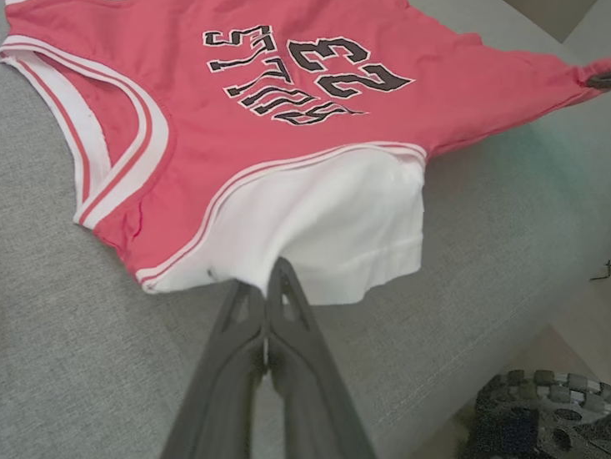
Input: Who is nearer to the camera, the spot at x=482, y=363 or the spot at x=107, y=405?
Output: The spot at x=107, y=405.
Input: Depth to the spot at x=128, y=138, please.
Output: ~9.6 inches.
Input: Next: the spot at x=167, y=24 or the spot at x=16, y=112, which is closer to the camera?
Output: The spot at x=16, y=112.
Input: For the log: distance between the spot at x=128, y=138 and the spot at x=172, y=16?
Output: ~5.7 inches.
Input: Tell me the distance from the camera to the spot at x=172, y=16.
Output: ~12.8 inches.
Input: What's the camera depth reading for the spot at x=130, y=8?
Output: ~12.6 inches.
